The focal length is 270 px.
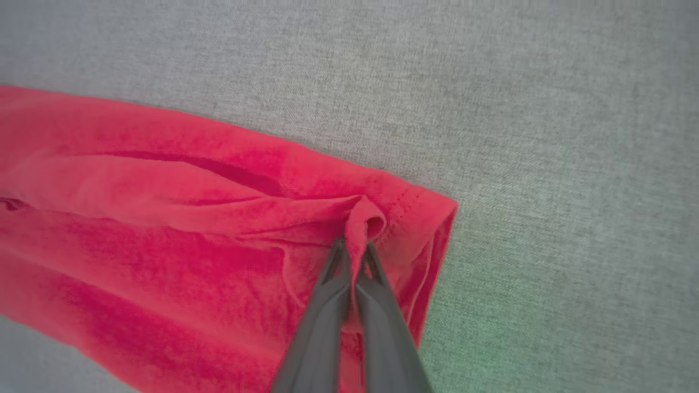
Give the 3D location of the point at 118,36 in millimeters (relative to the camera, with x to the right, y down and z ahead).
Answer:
(-141, -98, 160)

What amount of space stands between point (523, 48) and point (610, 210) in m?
0.073

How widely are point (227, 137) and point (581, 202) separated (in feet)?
0.477

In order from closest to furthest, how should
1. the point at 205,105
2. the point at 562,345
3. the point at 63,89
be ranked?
the point at 562,345 < the point at 205,105 < the point at 63,89

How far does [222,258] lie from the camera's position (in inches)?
4.62

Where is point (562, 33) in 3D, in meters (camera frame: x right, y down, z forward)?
(0.090, -0.069, 0.110)

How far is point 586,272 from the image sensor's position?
97 millimetres

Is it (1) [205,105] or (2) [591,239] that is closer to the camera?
(2) [591,239]

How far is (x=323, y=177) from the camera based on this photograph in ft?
0.359

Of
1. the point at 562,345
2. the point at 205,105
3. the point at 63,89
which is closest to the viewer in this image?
the point at 562,345

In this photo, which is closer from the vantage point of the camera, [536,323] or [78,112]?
[536,323]

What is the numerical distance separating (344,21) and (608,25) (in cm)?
11.4

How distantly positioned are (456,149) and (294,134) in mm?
71

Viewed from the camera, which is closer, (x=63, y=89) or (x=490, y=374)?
(x=490, y=374)

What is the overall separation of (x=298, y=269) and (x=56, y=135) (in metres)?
0.155

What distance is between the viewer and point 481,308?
4.03 inches

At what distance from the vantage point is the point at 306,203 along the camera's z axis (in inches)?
4.19

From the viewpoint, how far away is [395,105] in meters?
0.117

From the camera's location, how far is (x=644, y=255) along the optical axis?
3.71 inches

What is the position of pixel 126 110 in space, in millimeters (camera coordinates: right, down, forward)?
(-111, -43, 133)

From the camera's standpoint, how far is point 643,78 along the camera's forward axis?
0.335ft

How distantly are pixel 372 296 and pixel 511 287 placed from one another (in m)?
0.063

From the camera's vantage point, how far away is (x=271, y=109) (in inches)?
5.03
